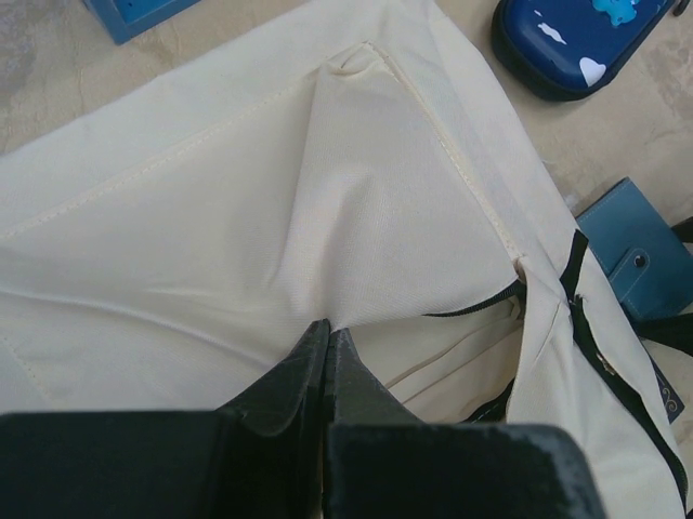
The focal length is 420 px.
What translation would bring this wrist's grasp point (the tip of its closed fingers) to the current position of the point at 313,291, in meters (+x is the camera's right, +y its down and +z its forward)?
(-0.010, -0.012, 0.044)

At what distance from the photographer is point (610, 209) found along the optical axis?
0.317 m

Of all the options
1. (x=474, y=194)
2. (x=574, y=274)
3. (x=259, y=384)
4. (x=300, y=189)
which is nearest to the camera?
(x=259, y=384)

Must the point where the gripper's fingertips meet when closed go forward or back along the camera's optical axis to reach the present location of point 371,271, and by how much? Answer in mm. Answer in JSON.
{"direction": "forward", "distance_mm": 35}

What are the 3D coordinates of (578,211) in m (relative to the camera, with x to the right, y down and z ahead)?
(0.179, -0.041, 0.332)

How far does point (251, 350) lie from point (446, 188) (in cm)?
13.0

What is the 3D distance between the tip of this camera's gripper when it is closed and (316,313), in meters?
0.043

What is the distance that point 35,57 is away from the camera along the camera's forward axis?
28.0 centimetres

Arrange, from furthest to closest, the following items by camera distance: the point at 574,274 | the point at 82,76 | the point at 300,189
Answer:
the point at 82,76 > the point at 574,274 > the point at 300,189

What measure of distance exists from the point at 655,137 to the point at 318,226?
328mm

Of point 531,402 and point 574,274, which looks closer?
point 531,402

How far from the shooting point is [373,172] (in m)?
0.202

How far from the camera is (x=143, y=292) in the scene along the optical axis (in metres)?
0.219

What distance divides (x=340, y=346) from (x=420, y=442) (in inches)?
3.34

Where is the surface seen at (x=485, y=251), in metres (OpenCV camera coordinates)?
(0.066, -0.006, 0.211)

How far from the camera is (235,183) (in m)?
0.230

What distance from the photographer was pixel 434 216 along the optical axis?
8.08 inches

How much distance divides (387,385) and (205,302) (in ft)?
0.361

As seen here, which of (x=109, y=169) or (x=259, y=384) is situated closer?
(x=259, y=384)

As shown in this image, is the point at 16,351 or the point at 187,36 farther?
the point at 187,36

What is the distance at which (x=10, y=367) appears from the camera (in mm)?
205

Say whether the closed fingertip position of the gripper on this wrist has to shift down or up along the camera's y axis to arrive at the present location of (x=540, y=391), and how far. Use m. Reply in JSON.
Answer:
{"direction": "down", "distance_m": 0.043}

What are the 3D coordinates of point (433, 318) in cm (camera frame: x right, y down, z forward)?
(4.6, 3.2, 24.4)

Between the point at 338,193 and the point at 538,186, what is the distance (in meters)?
0.133

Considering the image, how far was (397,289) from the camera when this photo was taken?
0.604 ft

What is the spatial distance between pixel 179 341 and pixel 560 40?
0.325 meters

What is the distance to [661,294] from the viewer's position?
31.8 centimetres
